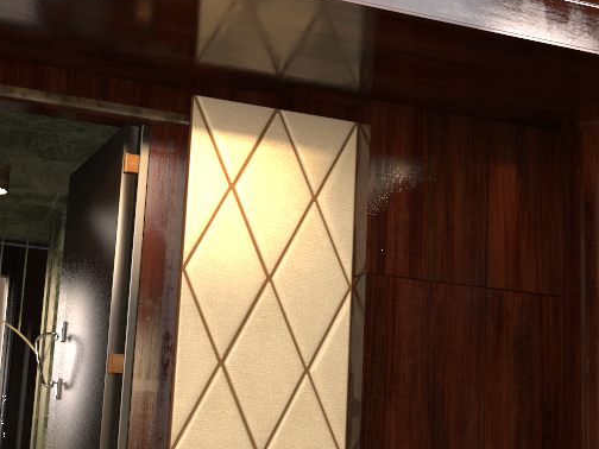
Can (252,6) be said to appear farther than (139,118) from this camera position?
No

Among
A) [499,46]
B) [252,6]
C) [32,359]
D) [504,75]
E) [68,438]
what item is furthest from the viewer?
[32,359]

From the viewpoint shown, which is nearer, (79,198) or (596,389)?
(596,389)

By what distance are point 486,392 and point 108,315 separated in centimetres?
130

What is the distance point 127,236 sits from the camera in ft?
11.5

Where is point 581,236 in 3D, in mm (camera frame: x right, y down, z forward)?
(929, 43, 3542)

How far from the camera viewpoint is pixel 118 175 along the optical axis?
3.58 metres

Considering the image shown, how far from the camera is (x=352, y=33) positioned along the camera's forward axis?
3135 millimetres

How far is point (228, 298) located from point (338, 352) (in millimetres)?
419

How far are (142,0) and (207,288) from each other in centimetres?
95

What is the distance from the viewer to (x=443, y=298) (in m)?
3.61

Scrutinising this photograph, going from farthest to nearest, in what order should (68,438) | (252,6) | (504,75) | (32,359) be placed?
(32,359), (68,438), (504,75), (252,6)

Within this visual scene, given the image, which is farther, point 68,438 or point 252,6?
point 68,438

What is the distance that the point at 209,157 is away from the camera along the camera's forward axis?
349cm

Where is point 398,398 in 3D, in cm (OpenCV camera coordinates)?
(33, 57, 347)

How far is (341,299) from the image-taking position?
3.57 meters

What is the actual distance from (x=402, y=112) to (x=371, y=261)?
55 centimetres

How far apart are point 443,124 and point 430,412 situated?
1008mm

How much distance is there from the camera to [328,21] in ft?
10.0

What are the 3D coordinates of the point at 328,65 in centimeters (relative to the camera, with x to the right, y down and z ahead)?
(9, -50, 339)

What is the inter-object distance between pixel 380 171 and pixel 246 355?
78 cm

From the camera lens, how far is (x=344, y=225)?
3622 mm

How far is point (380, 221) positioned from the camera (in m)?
3.58
